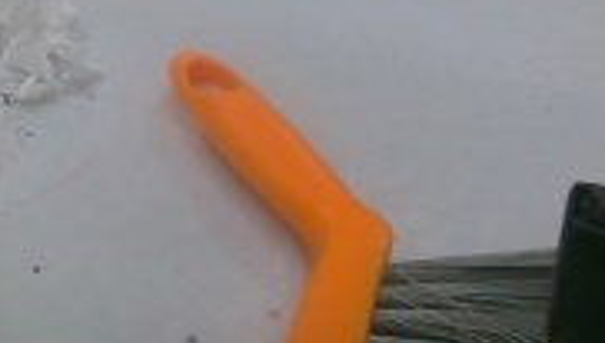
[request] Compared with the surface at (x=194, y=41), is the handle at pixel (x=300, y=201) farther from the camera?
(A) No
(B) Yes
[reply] (A)
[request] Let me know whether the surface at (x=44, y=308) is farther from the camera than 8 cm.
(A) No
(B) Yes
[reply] (B)
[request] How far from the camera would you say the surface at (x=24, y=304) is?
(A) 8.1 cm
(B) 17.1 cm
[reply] (B)
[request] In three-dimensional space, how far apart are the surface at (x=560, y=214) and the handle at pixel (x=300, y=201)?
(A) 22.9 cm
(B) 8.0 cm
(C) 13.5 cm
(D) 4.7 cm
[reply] (B)
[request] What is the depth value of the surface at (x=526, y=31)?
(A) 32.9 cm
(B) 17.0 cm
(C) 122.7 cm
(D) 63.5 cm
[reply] (A)
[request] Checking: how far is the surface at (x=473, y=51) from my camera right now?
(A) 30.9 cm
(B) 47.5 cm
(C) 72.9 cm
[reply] (A)
